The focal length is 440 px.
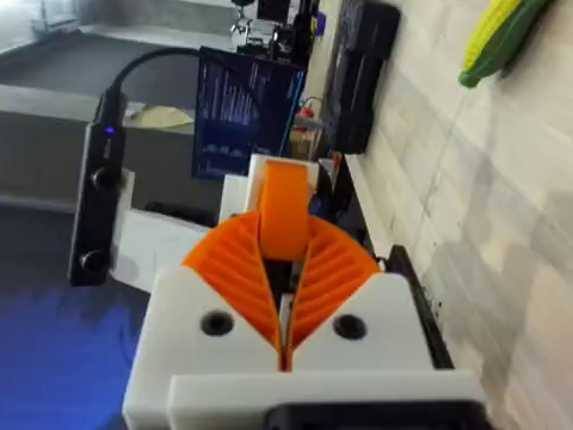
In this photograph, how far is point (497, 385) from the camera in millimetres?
291

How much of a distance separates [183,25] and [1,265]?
11.922 feet

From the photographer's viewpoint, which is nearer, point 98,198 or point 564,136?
point 564,136

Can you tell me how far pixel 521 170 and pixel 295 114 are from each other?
971mm

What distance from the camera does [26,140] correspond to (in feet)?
6.25

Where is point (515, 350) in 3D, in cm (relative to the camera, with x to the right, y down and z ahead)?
(14.2, 8.4, 27.7)

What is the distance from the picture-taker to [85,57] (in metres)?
3.41

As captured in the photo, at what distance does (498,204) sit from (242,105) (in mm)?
969

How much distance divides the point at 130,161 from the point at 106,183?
1855 mm

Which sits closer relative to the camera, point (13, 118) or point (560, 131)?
point (560, 131)

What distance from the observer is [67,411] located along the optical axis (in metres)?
1.63

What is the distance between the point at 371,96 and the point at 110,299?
1.71 m

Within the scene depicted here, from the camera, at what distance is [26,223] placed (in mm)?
2138

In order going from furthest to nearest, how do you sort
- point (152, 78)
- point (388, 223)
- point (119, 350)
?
point (152, 78), point (119, 350), point (388, 223)

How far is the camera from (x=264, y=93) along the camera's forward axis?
1.17m

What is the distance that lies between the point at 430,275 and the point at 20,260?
6.956 ft

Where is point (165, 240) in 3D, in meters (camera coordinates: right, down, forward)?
(-0.084, 0.018, 0.299)

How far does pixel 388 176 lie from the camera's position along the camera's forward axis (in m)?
0.55

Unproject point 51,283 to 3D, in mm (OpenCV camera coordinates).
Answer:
(-1074, 315, 1960)

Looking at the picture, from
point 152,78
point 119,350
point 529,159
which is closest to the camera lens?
point 529,159

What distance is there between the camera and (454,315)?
35.5cm

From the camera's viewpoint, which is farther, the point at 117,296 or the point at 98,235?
the point at 117,296

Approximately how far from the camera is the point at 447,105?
40.9 cm
